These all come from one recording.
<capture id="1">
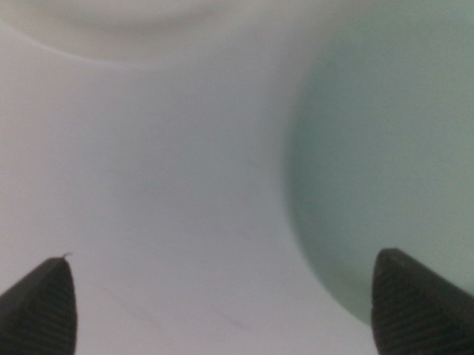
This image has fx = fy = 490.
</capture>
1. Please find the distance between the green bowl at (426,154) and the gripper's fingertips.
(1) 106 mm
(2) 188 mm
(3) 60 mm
(2) 188 mm
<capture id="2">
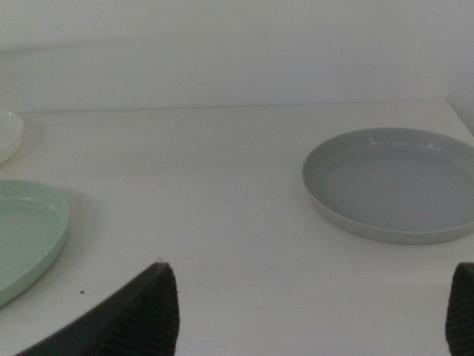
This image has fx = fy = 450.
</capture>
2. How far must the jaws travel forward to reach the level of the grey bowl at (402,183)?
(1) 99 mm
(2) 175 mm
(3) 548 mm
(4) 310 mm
(4) 310 mm
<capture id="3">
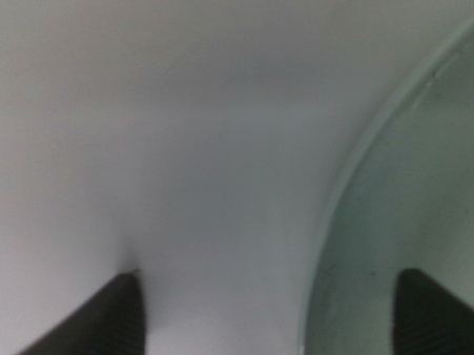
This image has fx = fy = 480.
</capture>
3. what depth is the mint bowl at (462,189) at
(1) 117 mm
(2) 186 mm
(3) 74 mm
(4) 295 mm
(1) 117 mm
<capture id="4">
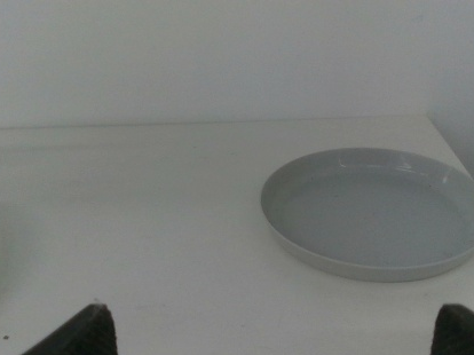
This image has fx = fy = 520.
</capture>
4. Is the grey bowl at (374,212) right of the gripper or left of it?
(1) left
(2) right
(2) right
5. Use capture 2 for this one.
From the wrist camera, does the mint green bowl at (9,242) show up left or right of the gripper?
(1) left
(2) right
(1) left
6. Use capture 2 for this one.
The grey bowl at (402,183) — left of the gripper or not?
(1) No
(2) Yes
(1) No
